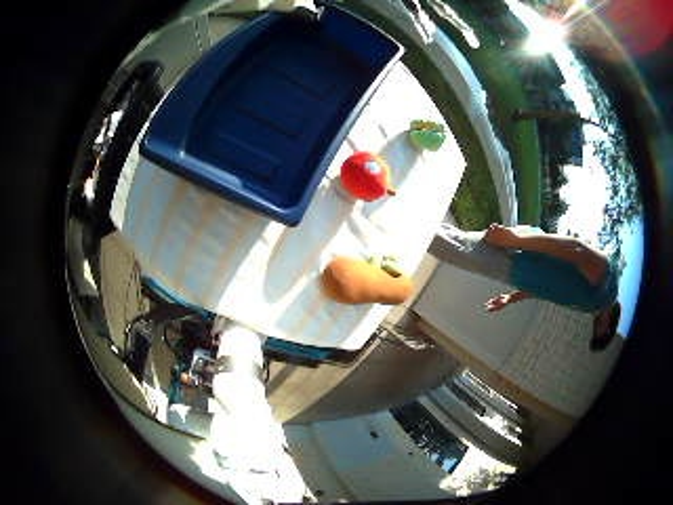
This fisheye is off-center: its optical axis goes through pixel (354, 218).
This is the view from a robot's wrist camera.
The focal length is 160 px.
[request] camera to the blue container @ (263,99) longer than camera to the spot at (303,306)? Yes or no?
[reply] no
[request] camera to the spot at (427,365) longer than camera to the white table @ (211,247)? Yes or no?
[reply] yes
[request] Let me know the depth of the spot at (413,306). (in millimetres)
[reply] I'd say 1701 millimetres.
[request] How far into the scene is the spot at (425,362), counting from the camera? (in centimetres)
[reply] I'd estimate 228.0 centimetres.
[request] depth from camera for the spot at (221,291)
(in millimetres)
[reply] Maybe 217 millimetres.
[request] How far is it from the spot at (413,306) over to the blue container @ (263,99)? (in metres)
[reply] Roughly 2.075 metres in a straight line.
